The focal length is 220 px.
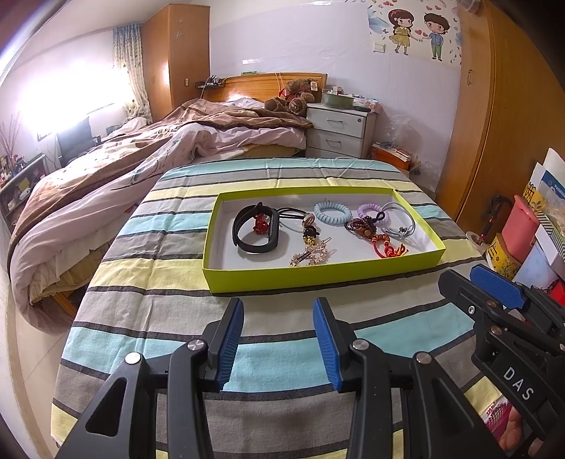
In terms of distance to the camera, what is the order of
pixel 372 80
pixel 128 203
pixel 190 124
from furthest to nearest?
1. pixel 372 80
2. pixel 190 124
3. pixel 128 203

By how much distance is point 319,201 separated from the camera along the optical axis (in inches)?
12.75

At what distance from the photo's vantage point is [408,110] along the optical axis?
1.19m

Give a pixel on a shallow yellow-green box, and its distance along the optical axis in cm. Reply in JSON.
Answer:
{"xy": [318, 275], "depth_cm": 20.4}

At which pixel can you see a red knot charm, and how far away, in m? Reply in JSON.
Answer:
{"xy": [388, 249], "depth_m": 0.246}

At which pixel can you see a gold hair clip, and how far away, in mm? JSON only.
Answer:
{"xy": [311, 256], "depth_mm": 244}

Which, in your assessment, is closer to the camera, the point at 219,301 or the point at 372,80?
the point at 219,301

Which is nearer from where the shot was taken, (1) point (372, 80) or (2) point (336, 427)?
(2) point (336, 427)

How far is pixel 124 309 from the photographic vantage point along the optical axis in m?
0.18

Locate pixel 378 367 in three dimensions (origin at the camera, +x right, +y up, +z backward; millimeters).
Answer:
(34, -42, -62)

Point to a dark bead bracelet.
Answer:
(362, 228)

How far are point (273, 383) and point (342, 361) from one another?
101 millimetres

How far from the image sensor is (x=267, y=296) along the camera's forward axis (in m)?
0.21

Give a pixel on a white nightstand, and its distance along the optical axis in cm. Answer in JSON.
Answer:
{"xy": [339, 131], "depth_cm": 119.5}

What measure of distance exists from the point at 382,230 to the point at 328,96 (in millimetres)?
1241

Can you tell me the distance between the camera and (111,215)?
0.51 m

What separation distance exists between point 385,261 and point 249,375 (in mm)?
167

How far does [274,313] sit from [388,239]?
0.560 feet

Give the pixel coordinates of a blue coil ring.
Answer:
[333, 213]

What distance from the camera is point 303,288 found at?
0.22m

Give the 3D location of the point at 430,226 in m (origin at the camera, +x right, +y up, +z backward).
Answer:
(0.250, 0.034, -0.296)

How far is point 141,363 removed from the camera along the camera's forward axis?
60 millimetres

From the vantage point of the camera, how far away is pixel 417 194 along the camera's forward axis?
1.257ft
